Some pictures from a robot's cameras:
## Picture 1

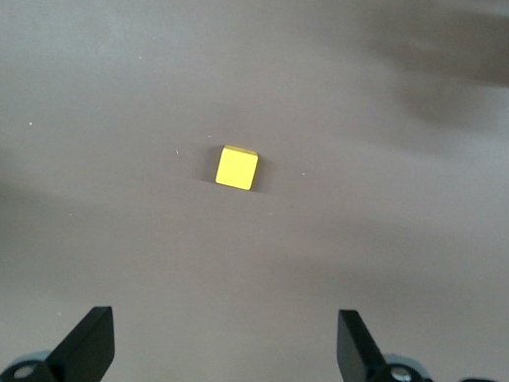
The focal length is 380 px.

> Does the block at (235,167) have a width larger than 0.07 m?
no
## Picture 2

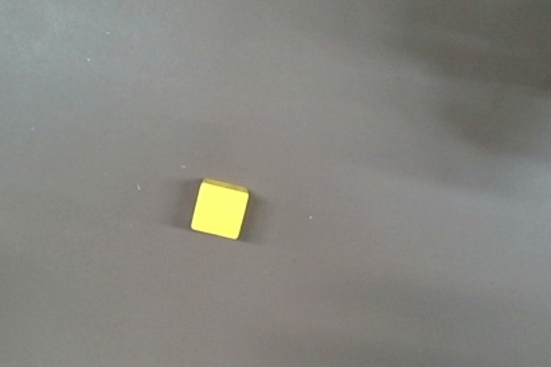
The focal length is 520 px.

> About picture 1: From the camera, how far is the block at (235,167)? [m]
roughly 0.532 m
